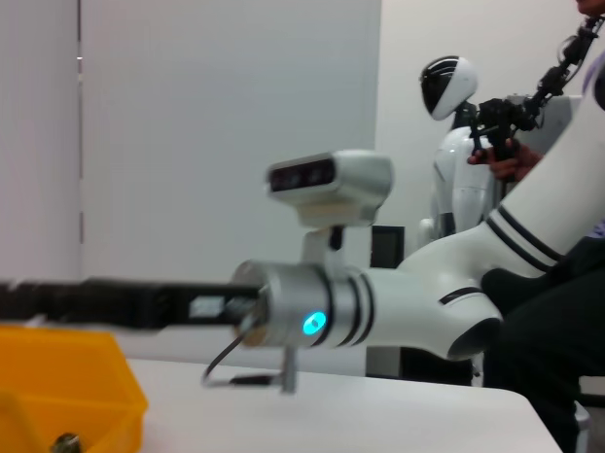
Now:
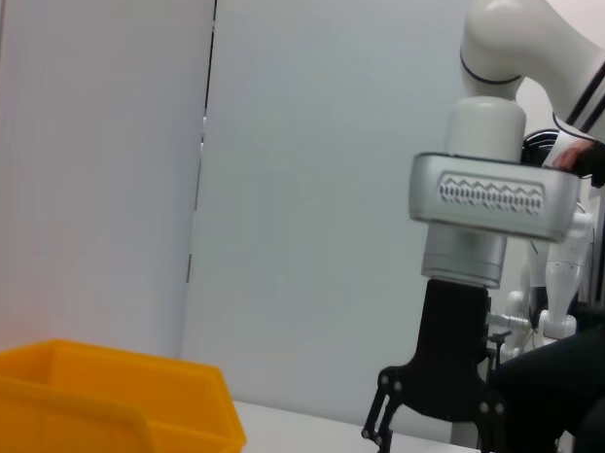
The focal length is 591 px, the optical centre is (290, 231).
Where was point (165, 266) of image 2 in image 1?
[53, 226]
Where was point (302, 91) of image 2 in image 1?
[188, 24]
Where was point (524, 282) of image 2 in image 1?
[434, 209]
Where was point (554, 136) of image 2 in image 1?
[454, 63]
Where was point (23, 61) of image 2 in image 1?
out of view
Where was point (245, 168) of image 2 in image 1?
[133, 112]
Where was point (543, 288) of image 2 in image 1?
[450, 213]
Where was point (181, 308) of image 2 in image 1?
[77, 269]
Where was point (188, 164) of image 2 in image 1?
[67, 111]
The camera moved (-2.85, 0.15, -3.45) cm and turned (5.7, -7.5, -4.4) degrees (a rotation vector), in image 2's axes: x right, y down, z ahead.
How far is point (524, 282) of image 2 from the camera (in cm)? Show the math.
Match in image 1: (434, 209)
Lens distortion: small
With the camera's turn undone = (434, 209) rotated by (-5.7, 7.5, 4.4) degrees = (519, 283)
Shift in x = 519 - 524 = -5 px, too small to triangulate
Depth ≈ 211.1 cm
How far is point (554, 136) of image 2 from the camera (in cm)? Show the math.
Match in image 1: (454, 63)
Lens distortion: small
With the camera's turn undone = (454, 63) rotated by (-5.7, 7.5, 4.4) degrees = (547, 135)
Shift in x = 547 - 554 = -7 px, too small to triangulate
Depth ≈ 197.1 cm
